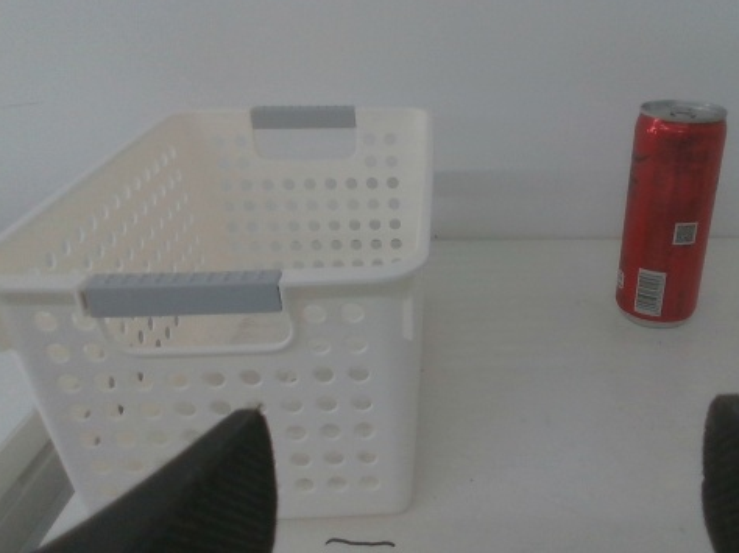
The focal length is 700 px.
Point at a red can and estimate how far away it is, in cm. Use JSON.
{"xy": [669, 214], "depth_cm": 44.3}
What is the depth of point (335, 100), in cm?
58.6
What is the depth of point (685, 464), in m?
0.379
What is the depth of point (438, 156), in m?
0.614
